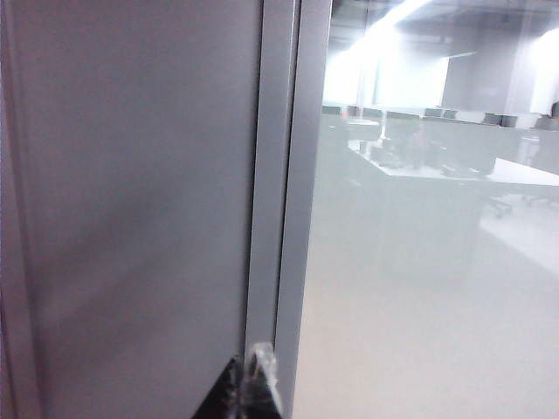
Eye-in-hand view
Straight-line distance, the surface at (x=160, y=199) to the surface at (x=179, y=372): 7 inches.
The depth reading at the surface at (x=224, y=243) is 15 inches.
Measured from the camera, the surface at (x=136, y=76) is 13 inches away.
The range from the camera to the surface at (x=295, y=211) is 15 inches.
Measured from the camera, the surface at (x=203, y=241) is 15 inches away.
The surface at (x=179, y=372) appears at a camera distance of 16 inches.
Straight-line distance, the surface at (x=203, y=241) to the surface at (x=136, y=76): 6 inches.
